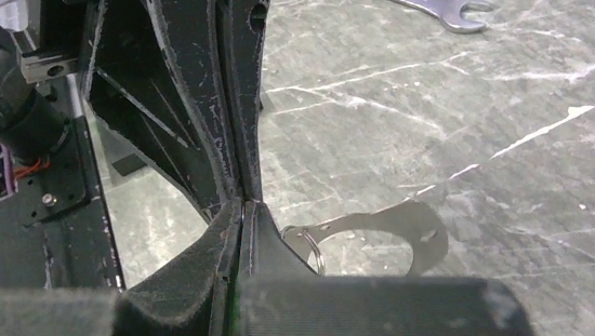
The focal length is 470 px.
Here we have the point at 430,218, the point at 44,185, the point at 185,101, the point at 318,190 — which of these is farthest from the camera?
the point at 44,185

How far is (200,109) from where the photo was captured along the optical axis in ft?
0.47

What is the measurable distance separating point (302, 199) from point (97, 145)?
0.764 feet

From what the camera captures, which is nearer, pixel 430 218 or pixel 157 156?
pixel 157 156

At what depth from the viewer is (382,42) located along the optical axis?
49.0 centimetres

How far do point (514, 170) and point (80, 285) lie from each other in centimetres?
38.5

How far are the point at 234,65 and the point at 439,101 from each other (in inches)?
13.21

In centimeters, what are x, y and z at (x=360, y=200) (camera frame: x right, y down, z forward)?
(5.3, 2.7, 40.7)

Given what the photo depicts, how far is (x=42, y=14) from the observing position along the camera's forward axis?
0.479 ft

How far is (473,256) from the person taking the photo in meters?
0.37

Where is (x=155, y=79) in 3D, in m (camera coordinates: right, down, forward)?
(-0.050, -0.031, 0.160)

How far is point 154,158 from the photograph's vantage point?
6.86 inches

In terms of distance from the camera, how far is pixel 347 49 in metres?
0.49

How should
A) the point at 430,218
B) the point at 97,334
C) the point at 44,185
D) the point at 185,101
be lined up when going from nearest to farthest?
1. the point at 97,334
2. the point at 185,101
3. the point at 430,218
4. the point at 44,185

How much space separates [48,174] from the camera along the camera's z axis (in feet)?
1.52

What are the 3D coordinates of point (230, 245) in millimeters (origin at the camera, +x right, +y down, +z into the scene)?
(-15, 17, 104)

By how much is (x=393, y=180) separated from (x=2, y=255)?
37.1 cm

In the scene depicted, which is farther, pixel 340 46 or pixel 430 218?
pixel 340 46

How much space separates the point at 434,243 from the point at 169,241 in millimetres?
225

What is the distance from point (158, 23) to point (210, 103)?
3.0 centimetres

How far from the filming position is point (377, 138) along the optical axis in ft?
1.43

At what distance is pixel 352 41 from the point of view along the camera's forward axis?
498mm

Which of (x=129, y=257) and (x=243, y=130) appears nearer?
(x=243, y=130)
